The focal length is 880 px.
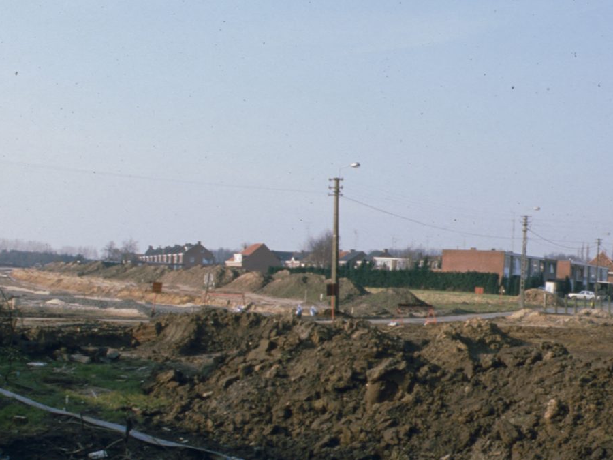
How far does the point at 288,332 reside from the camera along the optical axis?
16.3 metres

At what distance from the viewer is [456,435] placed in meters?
9.31

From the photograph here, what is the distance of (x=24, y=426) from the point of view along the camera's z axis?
34.6 feet

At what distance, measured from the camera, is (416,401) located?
407 inches

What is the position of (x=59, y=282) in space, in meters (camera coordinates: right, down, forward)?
(-22.36, 4.76, 80.01)

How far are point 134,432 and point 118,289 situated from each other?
5807cm

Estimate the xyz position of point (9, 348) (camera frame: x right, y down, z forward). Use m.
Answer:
(-5.92, 2.36, 17.62)

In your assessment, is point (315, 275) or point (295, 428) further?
point (315, 275)

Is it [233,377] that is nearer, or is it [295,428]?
[295,428]

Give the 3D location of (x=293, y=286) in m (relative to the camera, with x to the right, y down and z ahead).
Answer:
(-0.97, 4.20, 65.17)

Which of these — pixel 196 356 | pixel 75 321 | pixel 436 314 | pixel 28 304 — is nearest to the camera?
pixel 196 356

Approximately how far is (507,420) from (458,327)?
597 cm

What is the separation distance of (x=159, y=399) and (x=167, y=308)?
108 ft

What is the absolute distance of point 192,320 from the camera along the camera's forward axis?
21.1 metres

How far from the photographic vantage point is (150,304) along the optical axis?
158ft

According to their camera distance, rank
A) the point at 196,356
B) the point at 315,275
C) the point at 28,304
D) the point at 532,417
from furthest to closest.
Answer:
the point at 315,275 > the point at 28,304 > the point at 196,356 > the point at 532,417

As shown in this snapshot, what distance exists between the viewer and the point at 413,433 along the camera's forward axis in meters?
9.64

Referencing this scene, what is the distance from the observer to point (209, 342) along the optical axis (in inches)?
804

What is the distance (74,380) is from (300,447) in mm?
6079

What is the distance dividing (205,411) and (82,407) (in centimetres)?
191

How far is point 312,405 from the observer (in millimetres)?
10875

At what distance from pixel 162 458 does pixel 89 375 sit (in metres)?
6.33

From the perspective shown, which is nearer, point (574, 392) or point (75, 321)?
point (574, 392)
